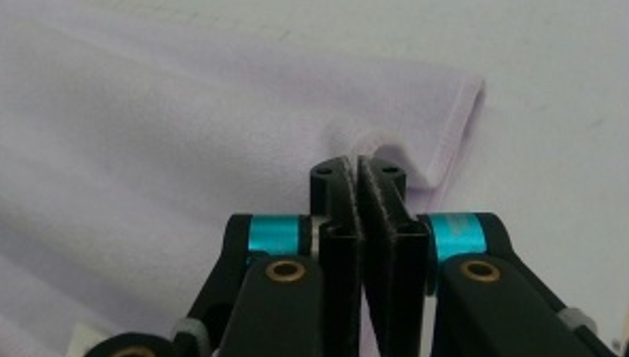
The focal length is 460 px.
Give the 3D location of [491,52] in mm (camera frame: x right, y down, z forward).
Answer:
(92, -66, 241)

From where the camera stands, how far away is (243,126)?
169mm

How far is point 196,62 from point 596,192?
183 millimetres

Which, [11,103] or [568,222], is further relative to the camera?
[11,103]

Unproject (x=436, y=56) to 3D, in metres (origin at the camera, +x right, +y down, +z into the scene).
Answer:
(0.065, -0.065, 0.245)

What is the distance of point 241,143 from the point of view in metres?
0.166

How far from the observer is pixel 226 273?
0.077 m

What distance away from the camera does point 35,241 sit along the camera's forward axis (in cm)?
20.8

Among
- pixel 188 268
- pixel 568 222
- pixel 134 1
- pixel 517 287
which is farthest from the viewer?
pixel 134 1

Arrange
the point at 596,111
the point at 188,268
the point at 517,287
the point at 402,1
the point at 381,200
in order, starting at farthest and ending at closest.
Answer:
the point at 402,1 → the point at 596,111 → the point at 188,268 → the point at 381,200 → the point at 517,287

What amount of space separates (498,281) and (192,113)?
0.450 ft

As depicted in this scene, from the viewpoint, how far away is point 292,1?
309 millimetres

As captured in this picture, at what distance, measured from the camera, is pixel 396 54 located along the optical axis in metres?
0.252

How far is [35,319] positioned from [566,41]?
27.7 cm

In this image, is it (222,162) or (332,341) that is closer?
(332,341)

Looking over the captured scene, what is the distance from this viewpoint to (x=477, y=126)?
0.688ft

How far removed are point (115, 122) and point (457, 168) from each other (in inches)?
5.69

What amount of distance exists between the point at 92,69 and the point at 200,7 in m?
0.140

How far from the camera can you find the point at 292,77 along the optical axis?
0.703 ft

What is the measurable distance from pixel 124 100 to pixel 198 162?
0.158 feet

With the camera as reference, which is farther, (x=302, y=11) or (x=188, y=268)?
(x=302, y=11)

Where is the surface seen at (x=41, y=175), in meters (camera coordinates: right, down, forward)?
(-0.113, -0.001, 0.188)

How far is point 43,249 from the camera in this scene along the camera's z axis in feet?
0.669
